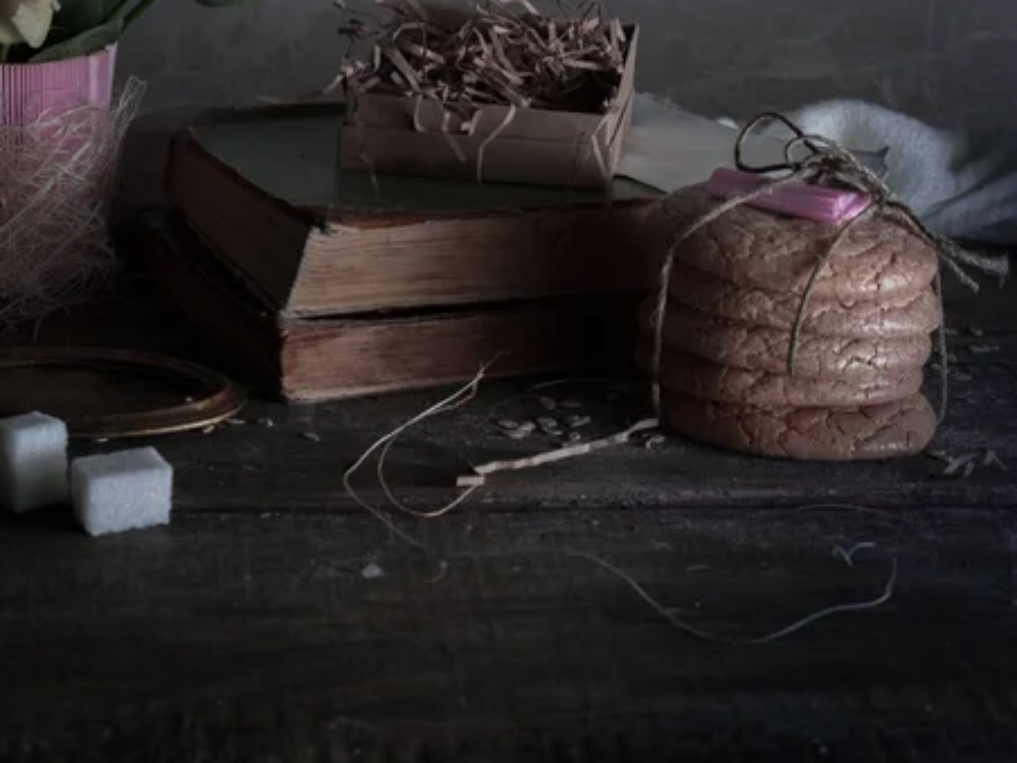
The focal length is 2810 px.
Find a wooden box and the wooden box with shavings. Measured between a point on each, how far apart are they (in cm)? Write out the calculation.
Wooden box: pixel (489, 133), depth: about 74.8 cm
Wooden box with shavings: pixel (487, 91), depth: about 76.9 cm
Gap across the image: about 1.2 cm
Depth gap = 76.9 - 74.8 = 2.1 cm
Distance = sqrt(gap across the image^2 + depth gap^2) = sqrt(1.2^2 + 2.1^2) = 2.4 cm
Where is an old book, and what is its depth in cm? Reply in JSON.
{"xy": [383, 338], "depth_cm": 71.9}
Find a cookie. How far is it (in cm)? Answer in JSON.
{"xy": [775, 345], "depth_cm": 67.6}
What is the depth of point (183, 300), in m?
0.785
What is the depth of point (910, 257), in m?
0.683
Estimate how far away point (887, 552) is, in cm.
63.8
